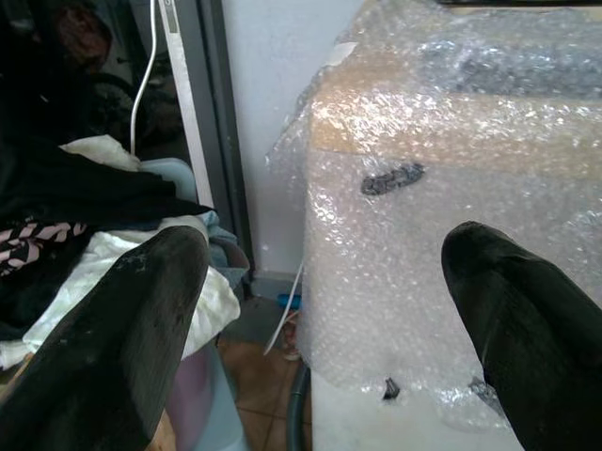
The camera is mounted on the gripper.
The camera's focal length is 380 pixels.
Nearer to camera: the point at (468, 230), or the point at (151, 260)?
The point at (151, 260)
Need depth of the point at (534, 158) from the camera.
28.7 centimetres
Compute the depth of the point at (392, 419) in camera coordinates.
45.9 centimetres
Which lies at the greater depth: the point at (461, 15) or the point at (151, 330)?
The point at (461, 15)
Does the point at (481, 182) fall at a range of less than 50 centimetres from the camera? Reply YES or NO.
YES
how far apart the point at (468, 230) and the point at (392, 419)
43.6 centimetres
